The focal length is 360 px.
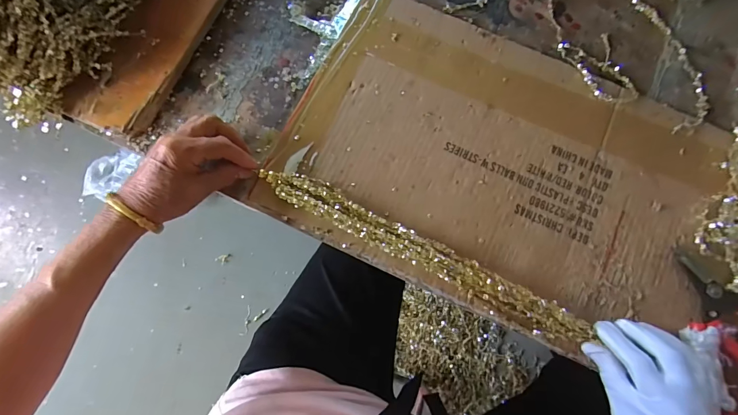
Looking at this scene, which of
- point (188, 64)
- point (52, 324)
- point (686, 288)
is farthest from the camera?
point (188, 64)

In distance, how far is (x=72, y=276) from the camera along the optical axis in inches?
11.04

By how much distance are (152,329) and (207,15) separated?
79.7 cm

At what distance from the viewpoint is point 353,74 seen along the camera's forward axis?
399 millimetres

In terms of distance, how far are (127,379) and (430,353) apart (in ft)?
2.392

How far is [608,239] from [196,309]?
0.904 meters

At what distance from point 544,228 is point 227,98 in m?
0.366

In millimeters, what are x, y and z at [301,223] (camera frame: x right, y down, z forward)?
(-69, 17, 369)

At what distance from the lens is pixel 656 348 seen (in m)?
0.309

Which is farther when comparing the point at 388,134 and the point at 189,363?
the point at 189,363

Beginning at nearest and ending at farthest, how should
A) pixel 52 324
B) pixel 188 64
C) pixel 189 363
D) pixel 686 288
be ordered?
pixel 52 324
pixel 686 288
pixel 188 64
pixel 189 363

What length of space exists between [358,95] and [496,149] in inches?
6.25

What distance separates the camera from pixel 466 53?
40.4 centimetres

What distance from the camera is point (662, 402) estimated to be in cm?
28.3

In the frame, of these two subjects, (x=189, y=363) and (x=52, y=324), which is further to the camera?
(x=189, y=363)

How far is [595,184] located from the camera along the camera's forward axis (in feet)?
1.224

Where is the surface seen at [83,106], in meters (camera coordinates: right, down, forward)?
(-0.301, -0.107, 0.380)

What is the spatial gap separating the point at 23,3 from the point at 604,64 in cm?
57.8

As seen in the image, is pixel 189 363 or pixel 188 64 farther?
pixel 189 363

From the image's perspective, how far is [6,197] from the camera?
38.26 inches

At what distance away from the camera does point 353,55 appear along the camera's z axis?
403mm

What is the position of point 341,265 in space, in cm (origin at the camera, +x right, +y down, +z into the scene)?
(-3.6, 7.5, 46.6)

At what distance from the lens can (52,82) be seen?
0.367 m
